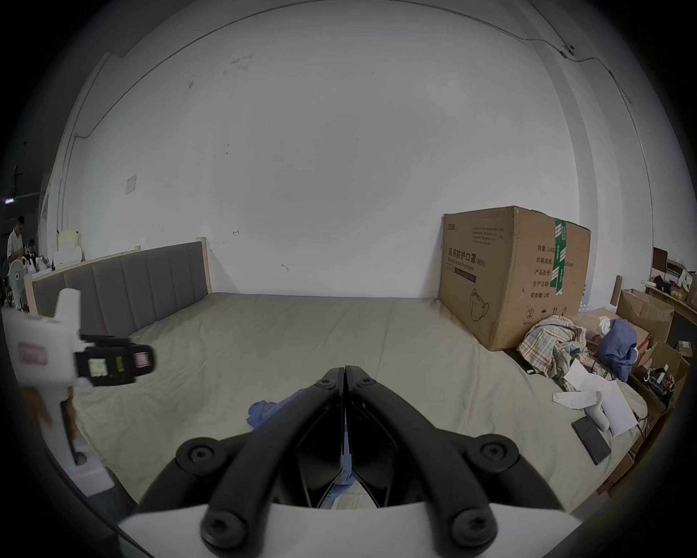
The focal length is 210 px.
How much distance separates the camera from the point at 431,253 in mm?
1106

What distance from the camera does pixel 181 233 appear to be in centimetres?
116.9

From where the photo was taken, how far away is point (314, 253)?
1150 mm

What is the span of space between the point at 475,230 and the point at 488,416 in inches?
26.99

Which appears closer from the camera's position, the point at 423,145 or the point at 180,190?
the point at 423,145

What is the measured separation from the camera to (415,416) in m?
0.061

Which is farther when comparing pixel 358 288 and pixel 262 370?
pixel 358 288

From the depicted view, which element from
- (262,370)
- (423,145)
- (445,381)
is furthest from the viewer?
(423,145)

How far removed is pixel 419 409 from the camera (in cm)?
38.2

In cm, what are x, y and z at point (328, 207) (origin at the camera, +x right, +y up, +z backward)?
(-11.2, 39.3, -108.6)

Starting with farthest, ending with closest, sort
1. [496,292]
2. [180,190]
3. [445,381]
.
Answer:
[180,190]
[496,292]
[445,381]

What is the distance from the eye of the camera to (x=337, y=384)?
0.281 feet

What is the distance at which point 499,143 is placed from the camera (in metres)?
0.869

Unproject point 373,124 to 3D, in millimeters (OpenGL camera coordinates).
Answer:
(136, 872, -941)

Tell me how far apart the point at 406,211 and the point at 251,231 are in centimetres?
91.4

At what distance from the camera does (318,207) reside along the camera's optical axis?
3.567 ft

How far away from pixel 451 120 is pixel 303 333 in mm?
1378

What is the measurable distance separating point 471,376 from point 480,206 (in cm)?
96.8

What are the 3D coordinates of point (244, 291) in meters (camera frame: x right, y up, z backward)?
(-0.681, -0.075, -1.234)

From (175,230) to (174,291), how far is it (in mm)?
629

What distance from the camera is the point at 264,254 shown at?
1.170m

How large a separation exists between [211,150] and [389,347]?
1.589 meters

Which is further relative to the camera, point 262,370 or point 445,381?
point 262,370
